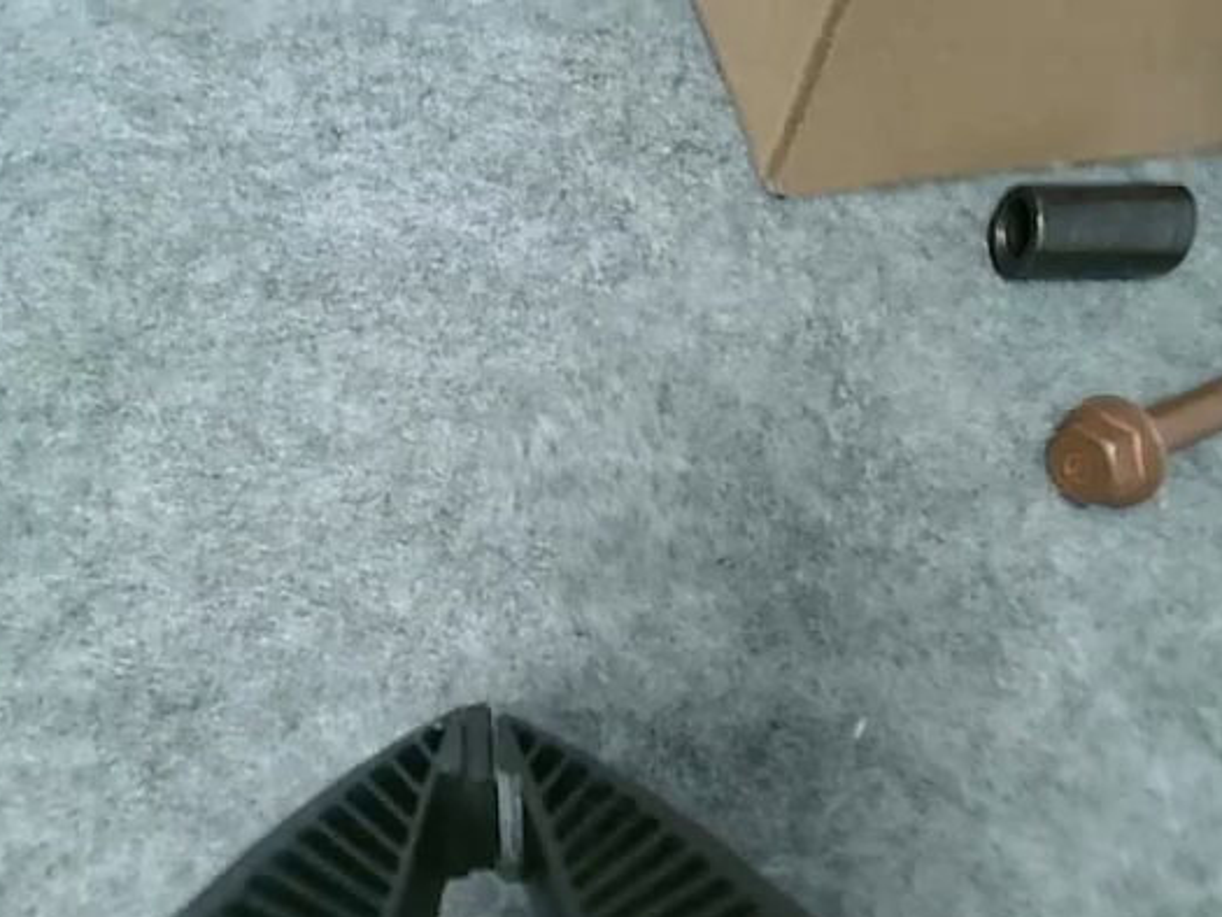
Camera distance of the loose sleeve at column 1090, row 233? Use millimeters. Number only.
204
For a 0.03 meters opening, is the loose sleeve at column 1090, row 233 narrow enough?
yes
